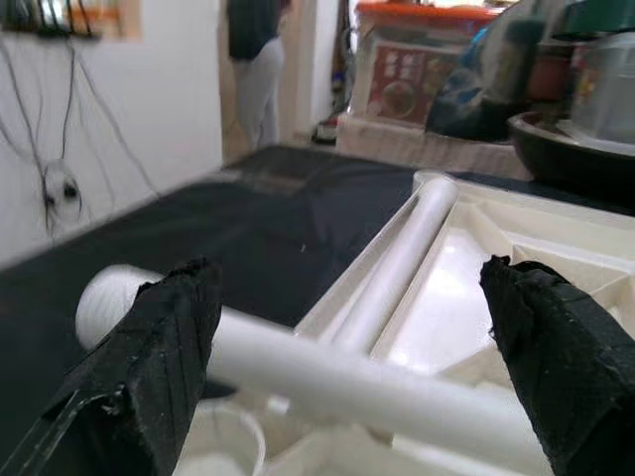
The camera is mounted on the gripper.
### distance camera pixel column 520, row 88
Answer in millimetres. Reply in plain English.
Relative to the camera, pixel column 520, row 88 sits at a depth of 943 millimetres.

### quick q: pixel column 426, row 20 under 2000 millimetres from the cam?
Yep.

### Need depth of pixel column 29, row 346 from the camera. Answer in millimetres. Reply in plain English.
From the viewpoint of this photo, pixel column 29, row 346 is 278 millimetres away.

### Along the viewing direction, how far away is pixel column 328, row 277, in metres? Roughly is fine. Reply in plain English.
Along the camera's viewing axis, pixel column 328, row 277 is 0.38 metres out.

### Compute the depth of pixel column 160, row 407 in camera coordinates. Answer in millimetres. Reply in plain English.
Relative to the camera, pixel column 160, row 407 sits at a depth of 68 millimetres.

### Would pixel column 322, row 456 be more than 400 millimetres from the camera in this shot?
Nope.

